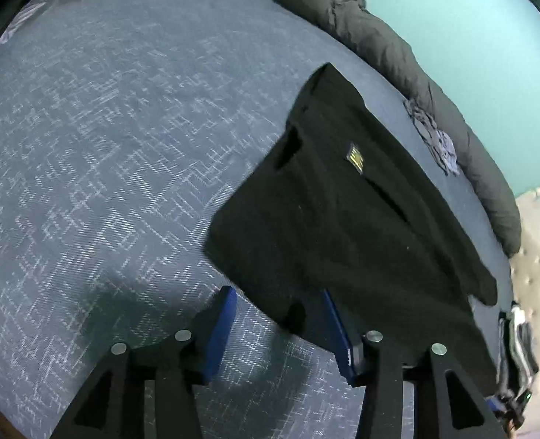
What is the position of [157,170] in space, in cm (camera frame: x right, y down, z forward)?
(-7.4, -3.3, 13.6)

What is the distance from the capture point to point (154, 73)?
16.5 cm

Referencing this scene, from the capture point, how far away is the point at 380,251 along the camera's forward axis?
0.205 metres

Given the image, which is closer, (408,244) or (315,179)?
(315,179)

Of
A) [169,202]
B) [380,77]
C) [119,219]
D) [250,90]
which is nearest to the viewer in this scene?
[119,219]

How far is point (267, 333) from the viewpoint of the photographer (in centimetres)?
13.0

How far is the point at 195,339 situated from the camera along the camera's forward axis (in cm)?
7.0

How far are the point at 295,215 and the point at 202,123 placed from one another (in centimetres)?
10.7

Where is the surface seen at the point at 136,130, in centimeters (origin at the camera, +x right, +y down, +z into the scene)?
(-9.8, -6.6, 13.7)

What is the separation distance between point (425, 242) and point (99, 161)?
0.364 metres

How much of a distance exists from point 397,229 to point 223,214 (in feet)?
0.642

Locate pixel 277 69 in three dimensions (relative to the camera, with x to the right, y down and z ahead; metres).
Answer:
(0.009, -0.216, 0.275)

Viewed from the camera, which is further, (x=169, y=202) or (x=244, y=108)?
(x=244, y=108)

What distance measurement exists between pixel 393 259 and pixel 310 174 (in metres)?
0.126

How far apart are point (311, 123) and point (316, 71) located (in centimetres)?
18.6

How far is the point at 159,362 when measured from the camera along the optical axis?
0.056 meters

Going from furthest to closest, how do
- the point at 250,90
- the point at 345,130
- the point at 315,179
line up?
the point at 345,130
the point at 250,90
the point at 315,179

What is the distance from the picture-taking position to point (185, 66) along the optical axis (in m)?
0.188

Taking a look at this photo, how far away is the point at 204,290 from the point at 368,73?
722 mm

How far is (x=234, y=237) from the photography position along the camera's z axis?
0.468 ft

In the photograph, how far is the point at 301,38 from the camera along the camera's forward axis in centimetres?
41.9

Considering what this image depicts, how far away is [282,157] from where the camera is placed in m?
0.195

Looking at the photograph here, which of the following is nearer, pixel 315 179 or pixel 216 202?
pixel 216 202
